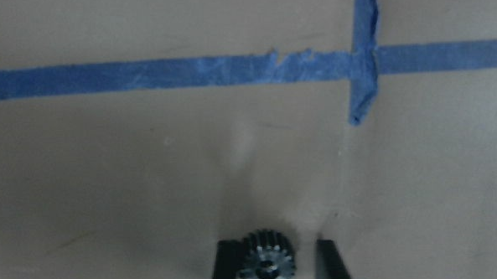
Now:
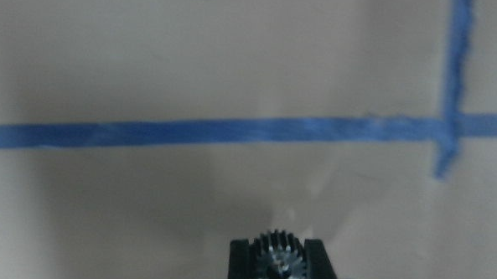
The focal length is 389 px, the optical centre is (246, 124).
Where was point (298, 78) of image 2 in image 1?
out of view
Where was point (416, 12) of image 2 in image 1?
out of view
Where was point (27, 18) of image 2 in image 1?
out of view
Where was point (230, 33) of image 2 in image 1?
out of view
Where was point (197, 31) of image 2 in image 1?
out of view
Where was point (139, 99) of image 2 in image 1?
out of view
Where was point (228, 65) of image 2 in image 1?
out of view
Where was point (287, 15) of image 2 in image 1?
out of view
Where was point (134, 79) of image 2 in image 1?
out of view
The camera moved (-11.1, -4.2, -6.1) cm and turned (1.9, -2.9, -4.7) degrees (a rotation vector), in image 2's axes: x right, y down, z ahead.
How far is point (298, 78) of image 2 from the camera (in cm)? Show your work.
In image 1: out of view, so can't triangulate
Estimated depth: about 17.8 cm
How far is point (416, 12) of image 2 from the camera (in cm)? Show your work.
In image 1: out of view, so can't triangulate
Estimated depth: about 16.9 cm
